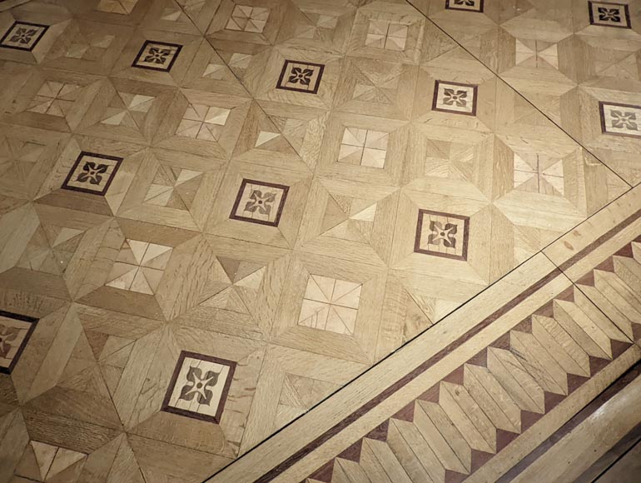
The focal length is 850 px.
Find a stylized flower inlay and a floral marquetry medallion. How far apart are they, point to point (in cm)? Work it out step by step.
Stylized flower inlay: at (199, 385), depth: about 175.8 cm
Floral marquetry medallion: at (199, 386), depth: about 175.7 cm
Offset across the image: about 0.2 cm
Depth offset = 175.8 - 175.7 = 0.1 cm
Distance = sqrt(offset across the image^2 + depth offset^2) = sqrt(0.2^2 + 0.1^2) = 0.2 cm
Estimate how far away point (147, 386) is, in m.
1.76
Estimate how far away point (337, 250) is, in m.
1.92
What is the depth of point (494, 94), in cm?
217.6
